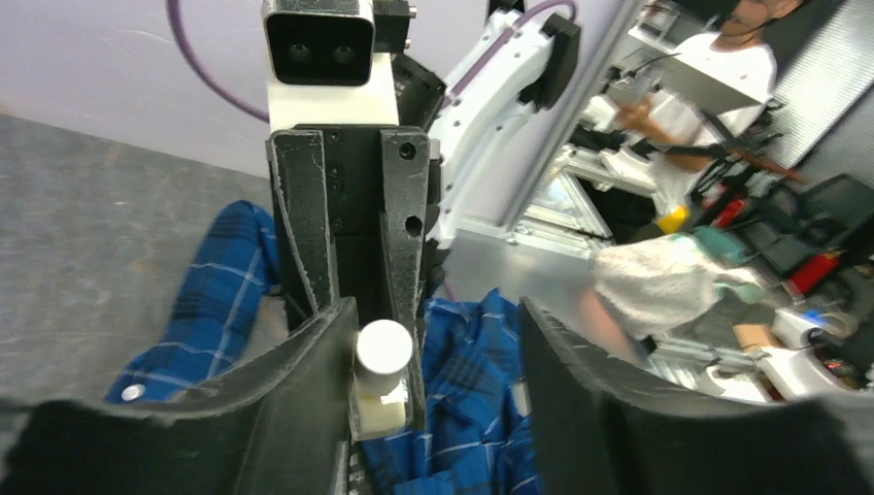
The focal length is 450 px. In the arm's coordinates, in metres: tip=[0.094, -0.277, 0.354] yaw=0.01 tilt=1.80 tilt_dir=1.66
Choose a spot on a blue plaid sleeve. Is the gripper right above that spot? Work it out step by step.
Blue plaid sleeve: pixel (232, 275)
Spot straight below the gripper: (411, 366)
Error right in the picture ≈ -0.160 m
Error up in the picture ≈ 0.290 m
Picture right, in the arm's axes = (cos(yaw), sin(yaw)) = (cos(0.01), sin(0.01)) = (1.000, 0.010)
Picture up, in the arm's axes = (-sin(yaw), cos(yaw)) = (-0.010, 1.000)
Move = error right * picture right + error up * picture up = -0.160 * (1.000, 0.010) + 0.290 * (-0.010, 1.000) = (-0.163, 0.288) m
Target = tip + move = (0.094, -0.277) + (-0.163, 0.288) = (-0.069, 0.011) m
Distance to move = sqrt((-0.163)^2 + 0.288^2) = 0.331 m
Lined up (within 0.02 m)? 0.331 >= 0.02, so no
